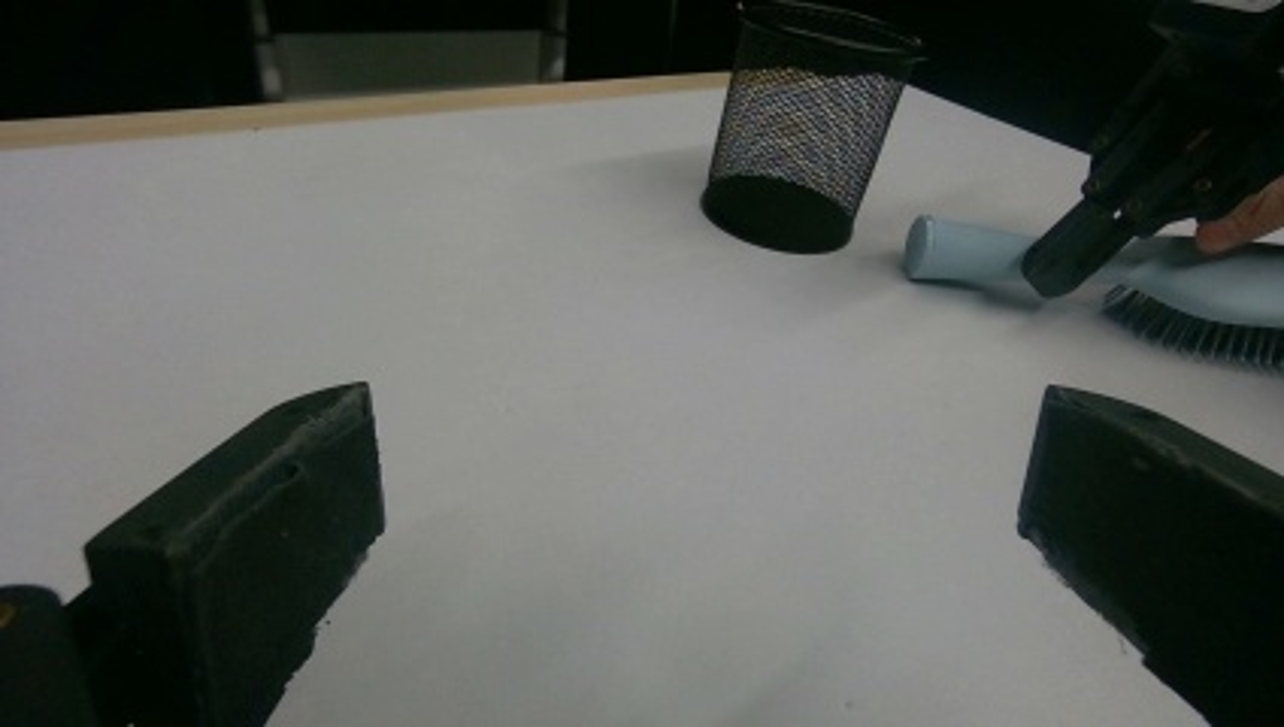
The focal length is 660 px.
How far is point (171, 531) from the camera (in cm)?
5.3
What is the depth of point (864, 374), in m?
0.260
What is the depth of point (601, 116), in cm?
44.5
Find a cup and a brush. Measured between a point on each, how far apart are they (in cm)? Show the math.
Cup: at (807, 131), depth ≈ 29.7 cm
Brush: at (970, 249), depth ≈ 31.1 cm
Difference in the image plane ≈ 9.6 cm
Depth difference = 31.1 - 29.7 = 1.4 cm
Distance = sqrt(difference in the image plane^2 + depth difference^2) = sqrt(9.6^2 + 1.4^2) = 9.7 cm
